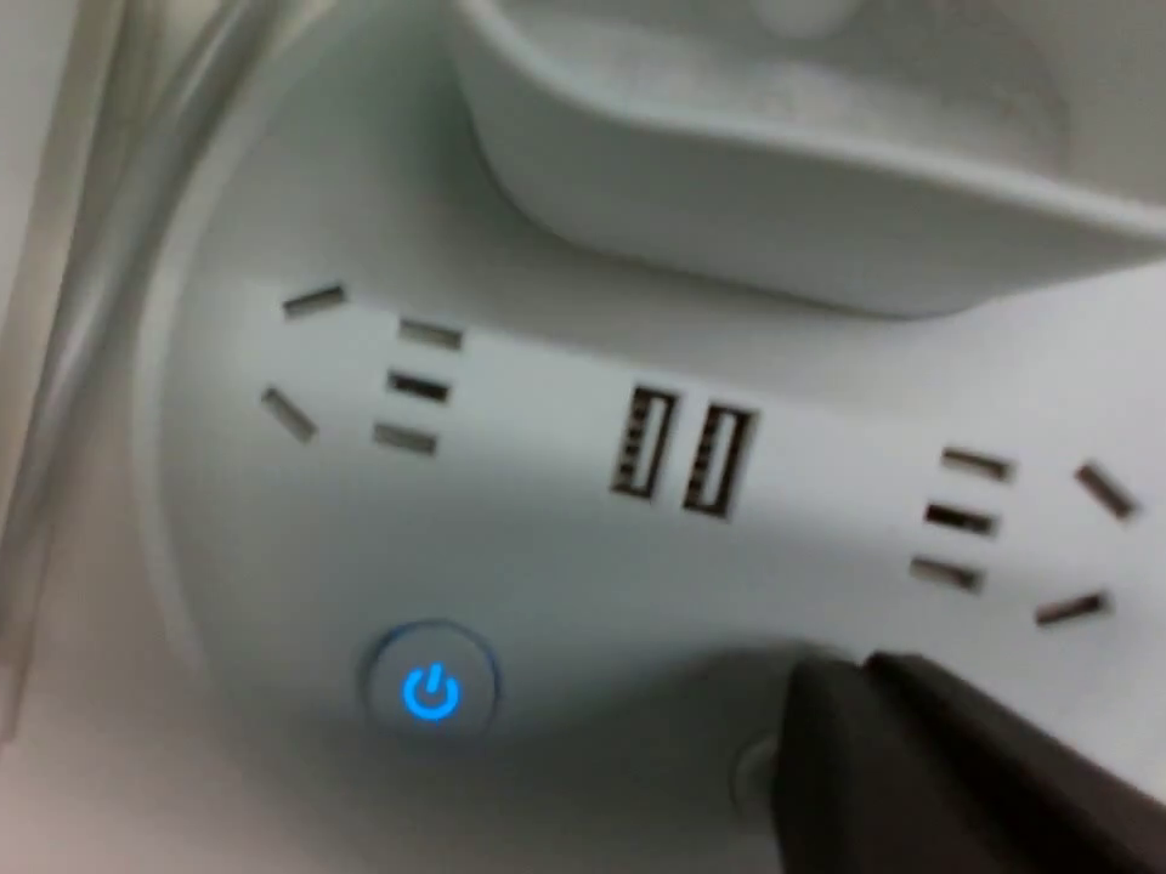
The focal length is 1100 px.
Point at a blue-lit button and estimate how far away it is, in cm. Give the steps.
Location: (432, 669)
Edges: (367, 677), (496, 677)
Apparent size = 496 - 367 = 129 px
True size ~ 1.5 cm
Distance from the camera = focal length * true size / apparent size = 1100 * 1.5 / 129 = 12.8 cm
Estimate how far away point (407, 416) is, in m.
0.129
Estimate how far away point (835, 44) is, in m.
0.128
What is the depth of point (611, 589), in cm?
12.8
